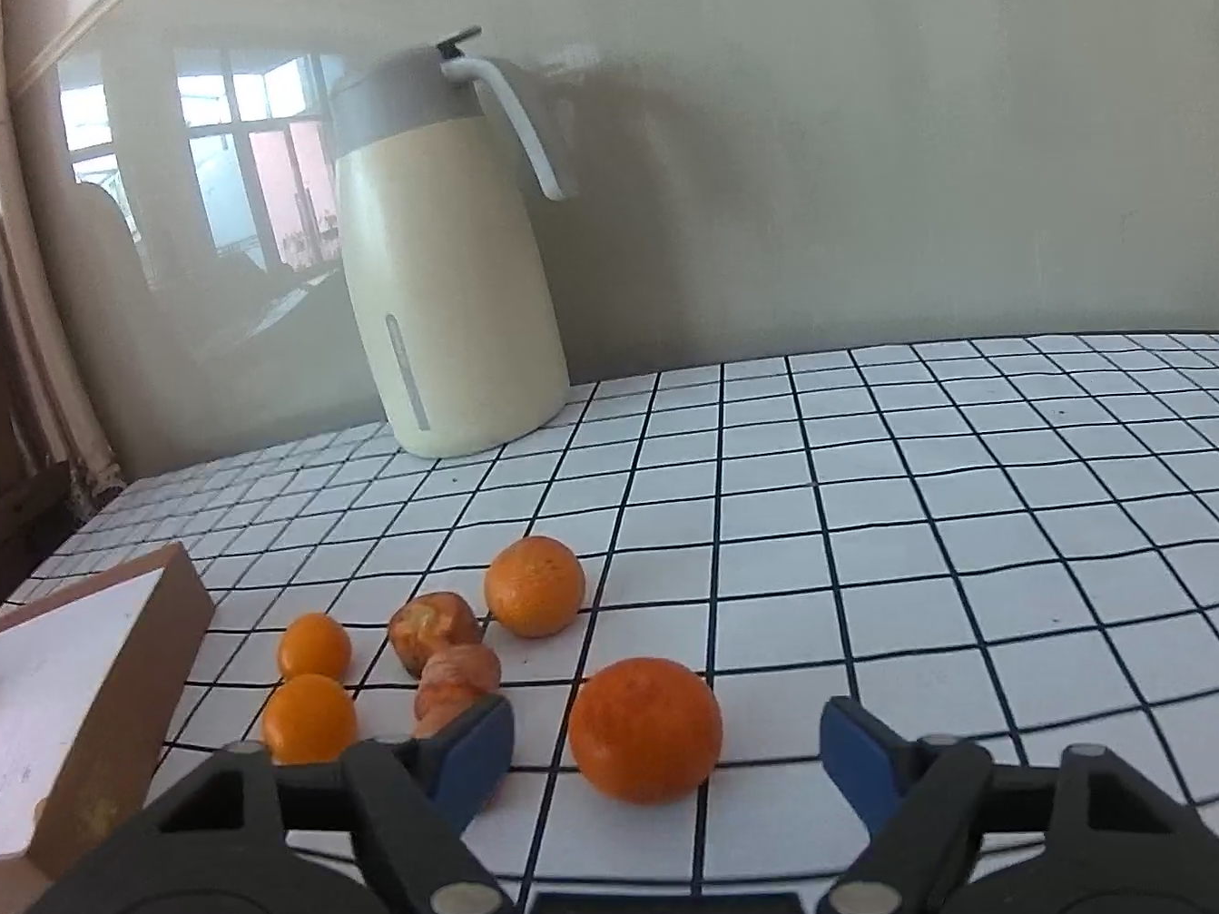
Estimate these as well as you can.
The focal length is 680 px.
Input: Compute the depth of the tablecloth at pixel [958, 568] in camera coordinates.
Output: About 245 mm.
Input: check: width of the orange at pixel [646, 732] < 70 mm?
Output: Yes.
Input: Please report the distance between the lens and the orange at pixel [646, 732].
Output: That's 170 mm.
